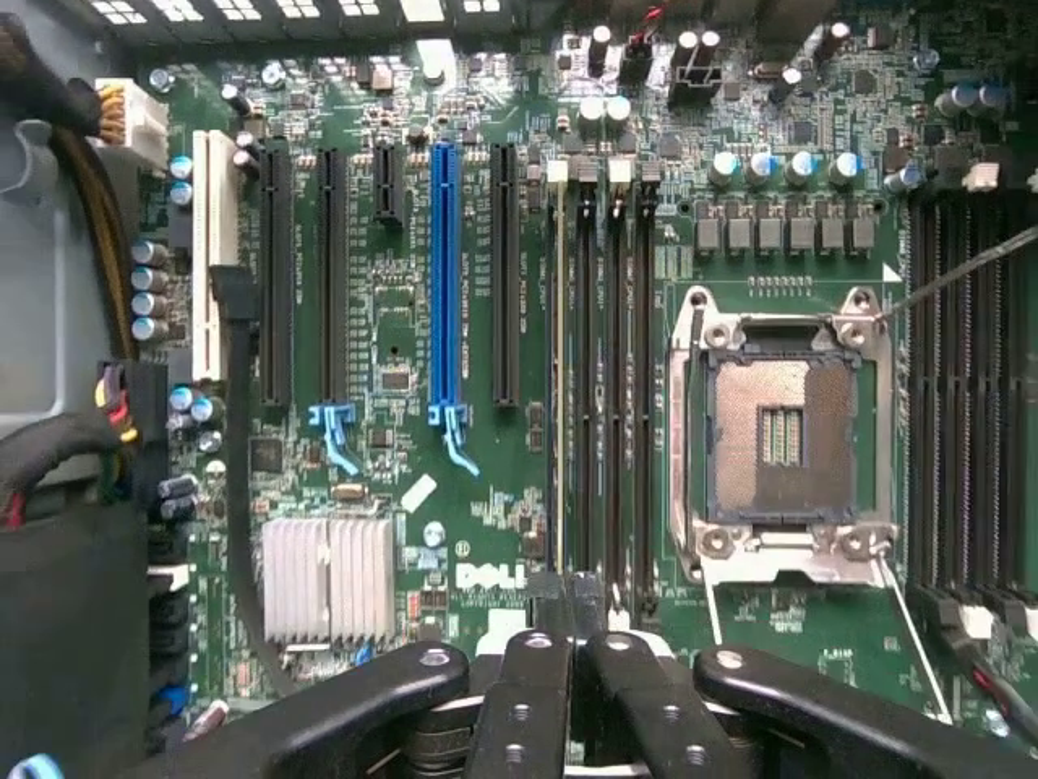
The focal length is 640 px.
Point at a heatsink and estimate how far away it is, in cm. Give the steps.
Location: (326, 567)
Opposite edges: (264, 581), (393, 578)
Span in the image = sqrt((393 - 264)^2 + (581 - 578)^2) = 129 px
Actual span: about 4.6 cm
Depth = focal length * actual span / span in the image = 640 * 4.6 / 129 = 22.8 cm
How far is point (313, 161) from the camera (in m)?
0.231
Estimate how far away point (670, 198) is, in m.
0.225
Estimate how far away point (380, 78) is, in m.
0.228
